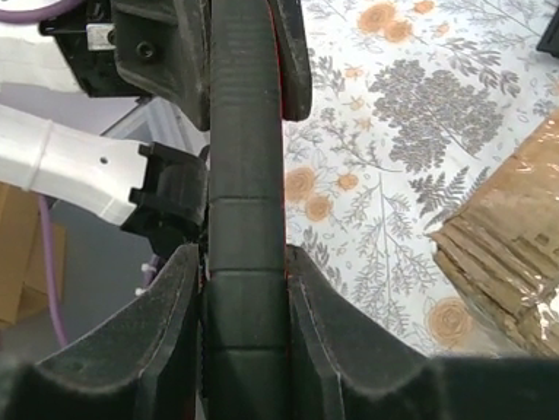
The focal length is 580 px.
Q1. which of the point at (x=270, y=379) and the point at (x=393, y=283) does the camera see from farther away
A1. The point at (x=393, y=283)

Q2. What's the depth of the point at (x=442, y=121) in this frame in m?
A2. Approx. 0.547 m

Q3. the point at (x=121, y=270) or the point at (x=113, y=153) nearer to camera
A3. The point at (x=113, y=153)

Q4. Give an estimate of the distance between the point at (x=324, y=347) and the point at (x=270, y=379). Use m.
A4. Approx. 0.033 m

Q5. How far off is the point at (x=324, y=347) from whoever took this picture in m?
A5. Approx. 0.084 m

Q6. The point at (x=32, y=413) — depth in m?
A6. Approx. 0.041 m

